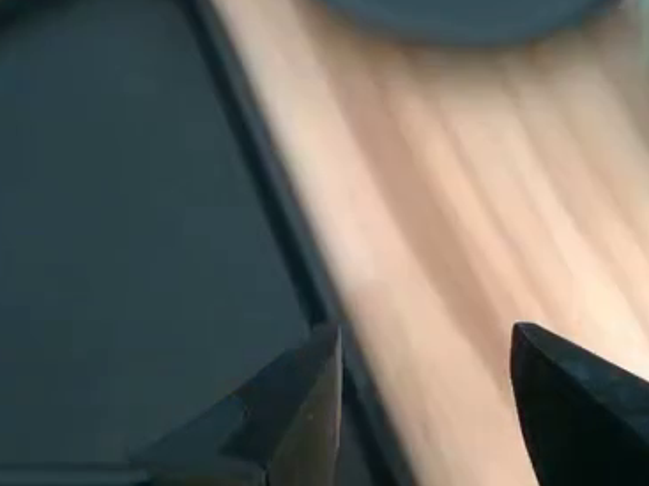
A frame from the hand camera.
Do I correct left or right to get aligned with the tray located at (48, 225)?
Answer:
left
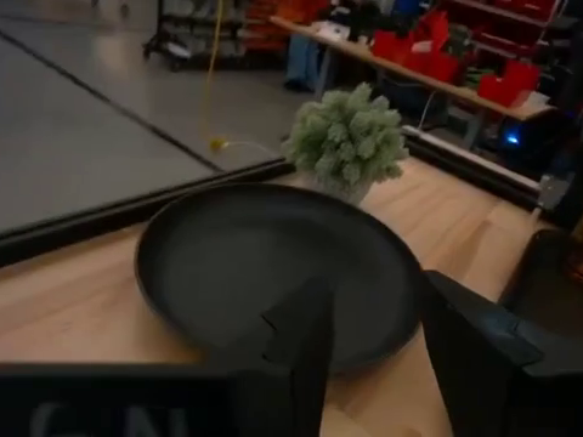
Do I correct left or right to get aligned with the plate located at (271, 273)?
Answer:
left
